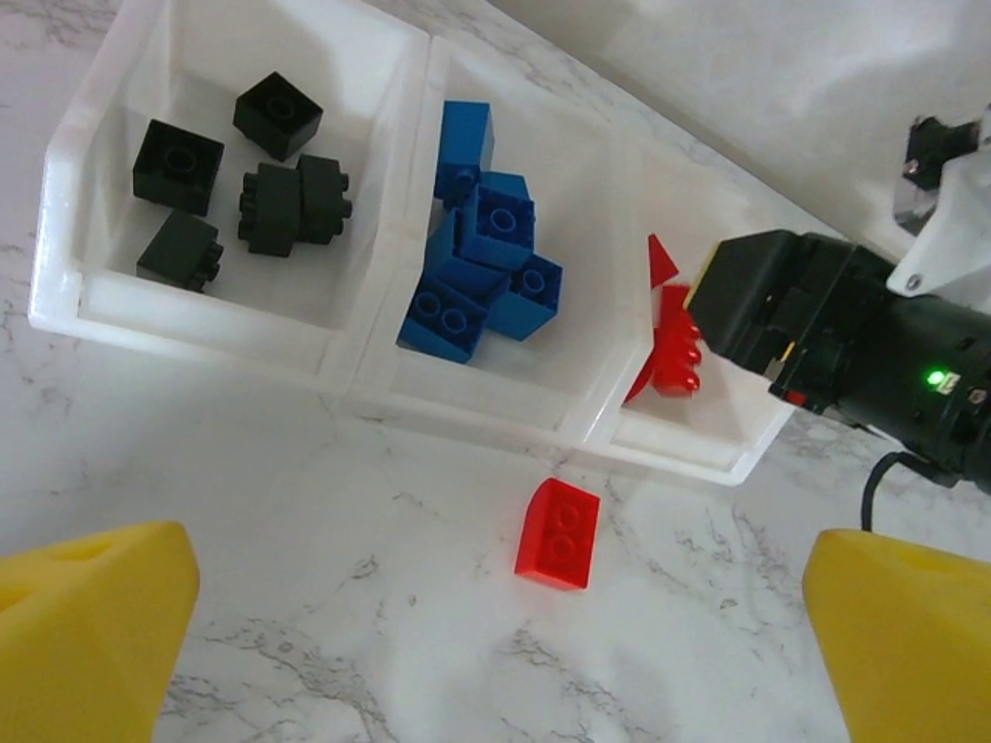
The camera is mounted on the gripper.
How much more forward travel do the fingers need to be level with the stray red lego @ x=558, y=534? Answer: 15 centimeters.
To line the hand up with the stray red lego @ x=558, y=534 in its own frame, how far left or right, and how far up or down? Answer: Right 3 centimeters and down 15 centimeters.
